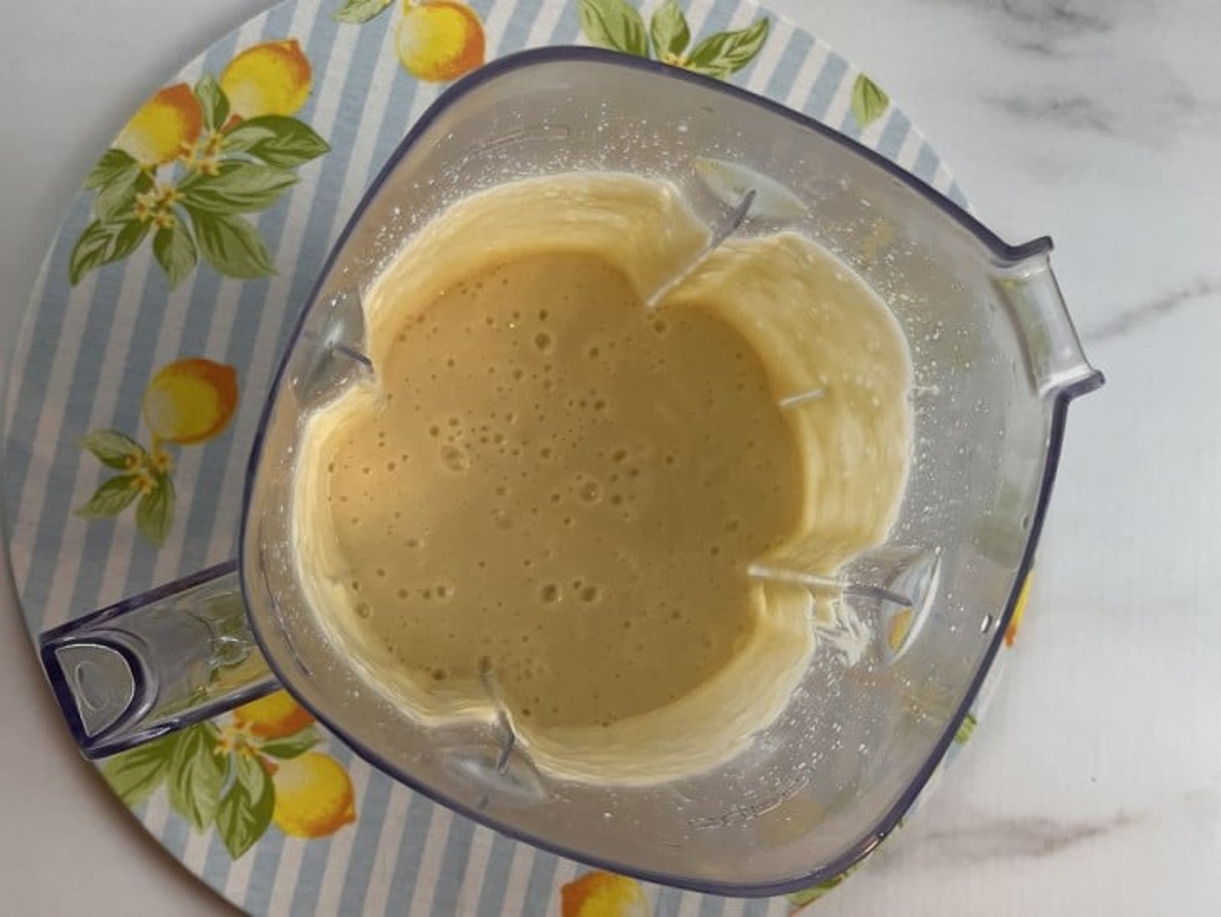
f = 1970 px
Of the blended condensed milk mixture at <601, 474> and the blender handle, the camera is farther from the blended condensed milk mixture.
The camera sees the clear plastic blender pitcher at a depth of 43.7 cm.
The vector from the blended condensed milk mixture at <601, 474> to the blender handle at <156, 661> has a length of 12.3 cm.
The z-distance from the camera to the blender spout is 40.1 cm.
